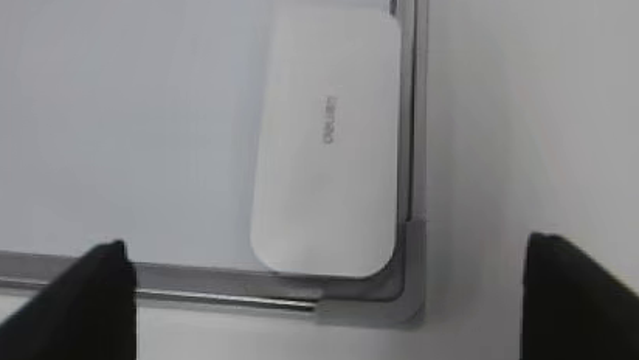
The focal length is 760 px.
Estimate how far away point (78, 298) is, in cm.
9.6
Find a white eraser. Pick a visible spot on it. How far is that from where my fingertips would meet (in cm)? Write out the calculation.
Where the fingertips would meet: pixel (326, 291), depth ≈ 12.1 cm
White eraser: pixel (328, 148), depth ≈ 32.7 cm
Forward = object depth − fingertip depth = 32.7 − 12.1 = 20.6 cm
Right of the fingertips ≈ -0.1 cm
Down from the fingertips ≈ -1.8 cm
Straight-line distance = √(forward² + right² + down²) = √(20.6² + (-0.1)² + (-1.8)²) = 20.7 cm
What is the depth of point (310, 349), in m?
0.33
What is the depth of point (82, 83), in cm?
37.4
